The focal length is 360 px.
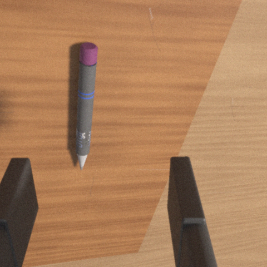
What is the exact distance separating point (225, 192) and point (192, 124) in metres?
0.101

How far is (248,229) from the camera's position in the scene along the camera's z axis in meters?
0.385

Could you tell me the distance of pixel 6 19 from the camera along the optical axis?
6.47 inches

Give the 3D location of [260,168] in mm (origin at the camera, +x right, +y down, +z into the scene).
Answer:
(106, 30, 310)

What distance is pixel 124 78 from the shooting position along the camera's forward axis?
205 mm

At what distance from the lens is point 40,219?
275 mm

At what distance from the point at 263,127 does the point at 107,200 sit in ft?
0.423

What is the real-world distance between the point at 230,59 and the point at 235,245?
253mm

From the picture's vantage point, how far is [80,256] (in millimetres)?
329

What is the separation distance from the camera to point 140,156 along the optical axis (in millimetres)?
255

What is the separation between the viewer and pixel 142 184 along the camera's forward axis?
0.279 m

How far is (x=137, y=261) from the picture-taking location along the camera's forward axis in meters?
0.368

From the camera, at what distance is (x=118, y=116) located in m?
0.224

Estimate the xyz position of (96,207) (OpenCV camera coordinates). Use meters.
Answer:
(-0.029, 0.057, 0.283)

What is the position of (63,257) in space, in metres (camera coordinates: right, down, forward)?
(-0.062, 0.110, 0.322)
